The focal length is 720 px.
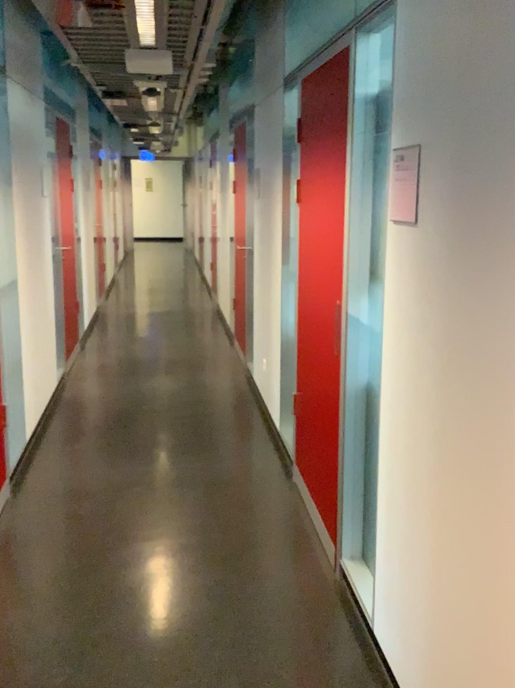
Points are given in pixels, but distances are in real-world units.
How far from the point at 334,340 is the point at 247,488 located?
1.17 m

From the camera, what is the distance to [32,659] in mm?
2487

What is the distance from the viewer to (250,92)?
4.73 metres

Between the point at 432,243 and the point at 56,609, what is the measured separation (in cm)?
197

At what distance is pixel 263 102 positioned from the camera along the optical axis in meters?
4.39

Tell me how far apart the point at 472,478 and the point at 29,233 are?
3328 mm

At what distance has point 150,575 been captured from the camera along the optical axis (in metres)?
3.00

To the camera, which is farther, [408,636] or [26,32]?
[26,32]

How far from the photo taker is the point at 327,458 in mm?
3189

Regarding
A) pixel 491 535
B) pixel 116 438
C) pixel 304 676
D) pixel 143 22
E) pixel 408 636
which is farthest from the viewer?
pixel 116 438

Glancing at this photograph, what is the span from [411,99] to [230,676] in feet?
6.21

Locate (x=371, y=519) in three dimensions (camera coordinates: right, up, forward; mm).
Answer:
(390, -596, 2489)

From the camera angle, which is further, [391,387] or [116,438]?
[116,438]

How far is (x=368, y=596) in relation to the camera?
2522 millimetres

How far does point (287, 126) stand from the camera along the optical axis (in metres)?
3.87

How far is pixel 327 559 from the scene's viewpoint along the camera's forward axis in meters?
3.10

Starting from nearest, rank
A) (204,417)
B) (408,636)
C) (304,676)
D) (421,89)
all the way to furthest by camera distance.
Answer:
(421,89), (408,636), (304,676), (204,417)

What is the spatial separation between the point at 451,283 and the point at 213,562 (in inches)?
73.3

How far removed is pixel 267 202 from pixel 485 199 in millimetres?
3037

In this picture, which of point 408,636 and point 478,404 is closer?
point 478,404

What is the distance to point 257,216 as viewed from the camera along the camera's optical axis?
190 inches

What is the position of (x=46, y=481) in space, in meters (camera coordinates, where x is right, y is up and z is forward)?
(-1.14, -0.74, 3.95)

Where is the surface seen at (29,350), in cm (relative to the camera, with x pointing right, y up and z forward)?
(-135, -4, 426)
